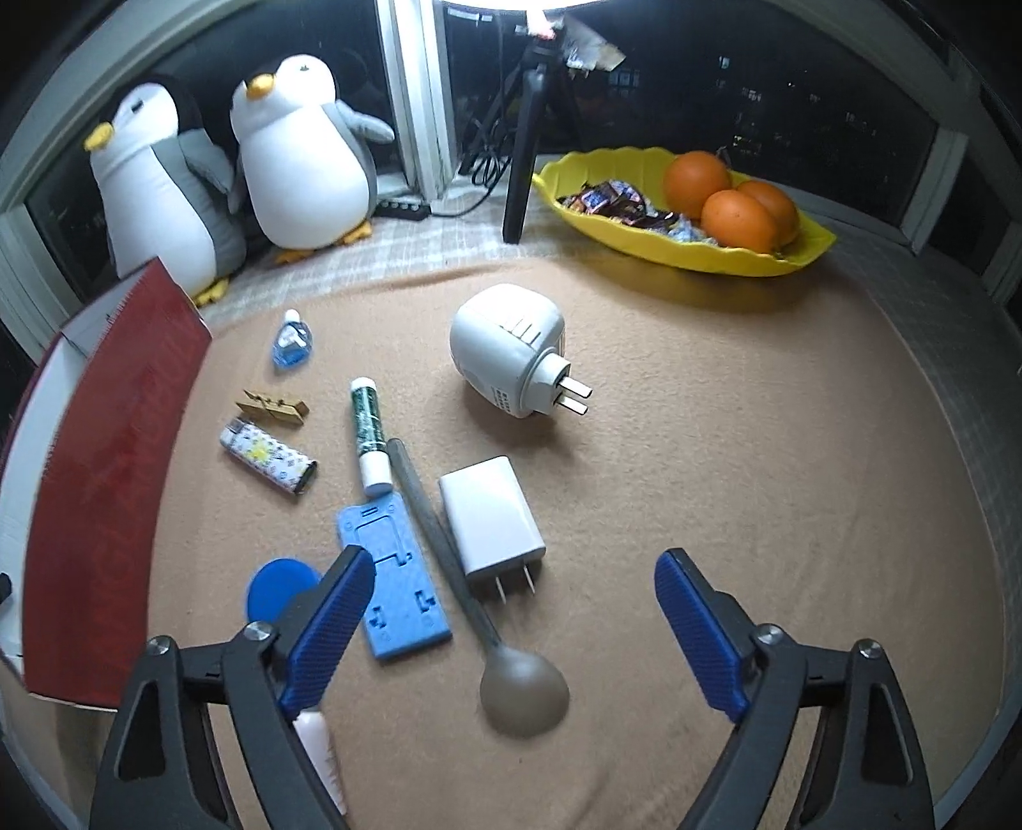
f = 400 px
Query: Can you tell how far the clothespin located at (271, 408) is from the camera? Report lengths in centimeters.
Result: I'd estimate 21.3 centimeters.
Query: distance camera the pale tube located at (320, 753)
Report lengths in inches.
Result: Estimated at 4.6 inches.
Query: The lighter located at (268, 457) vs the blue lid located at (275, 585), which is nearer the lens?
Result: It's the blue lid.
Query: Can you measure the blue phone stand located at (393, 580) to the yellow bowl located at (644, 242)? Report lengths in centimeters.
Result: My estimate is 26.0 centimeters.
